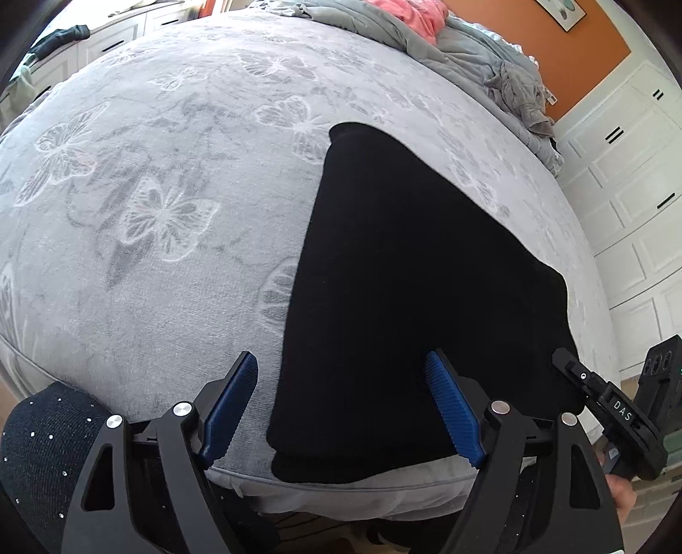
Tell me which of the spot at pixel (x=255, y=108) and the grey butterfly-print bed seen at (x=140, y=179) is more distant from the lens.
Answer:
The spot at pixel (x=255, y=108).
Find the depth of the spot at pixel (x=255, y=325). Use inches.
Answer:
5.5 inches.
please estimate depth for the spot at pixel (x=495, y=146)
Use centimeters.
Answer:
56.2 centimeters.
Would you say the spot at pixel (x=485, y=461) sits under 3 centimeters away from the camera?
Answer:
No.
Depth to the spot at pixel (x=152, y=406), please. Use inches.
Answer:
3.8 inches.
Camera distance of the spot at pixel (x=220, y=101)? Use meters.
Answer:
0.199 meters.
